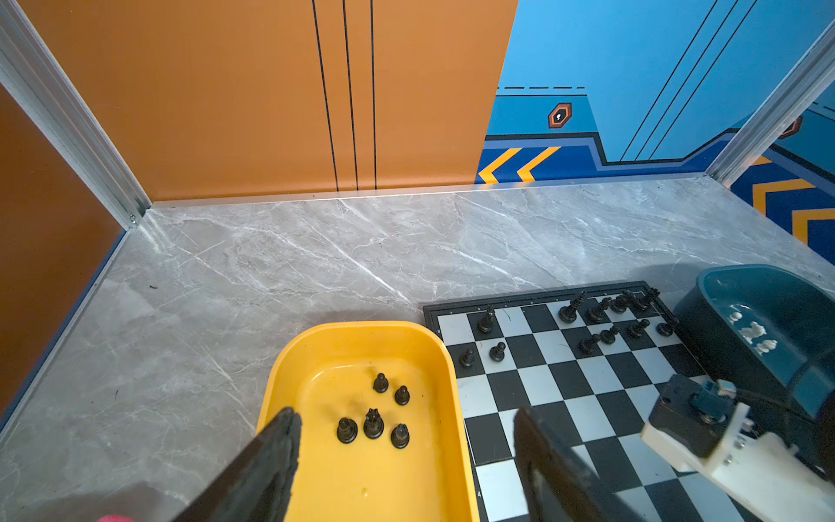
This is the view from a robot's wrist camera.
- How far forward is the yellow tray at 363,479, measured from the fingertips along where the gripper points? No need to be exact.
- 9 cm.
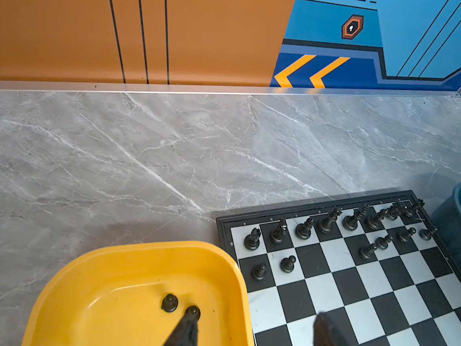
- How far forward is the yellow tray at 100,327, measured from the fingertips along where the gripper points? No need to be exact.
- 11 cm.
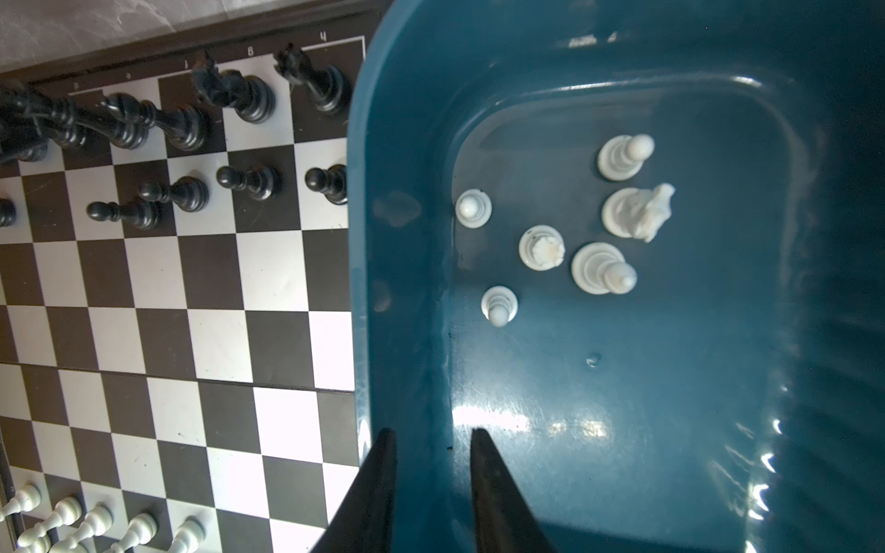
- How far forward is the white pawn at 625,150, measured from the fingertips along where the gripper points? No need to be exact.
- 5 cm.
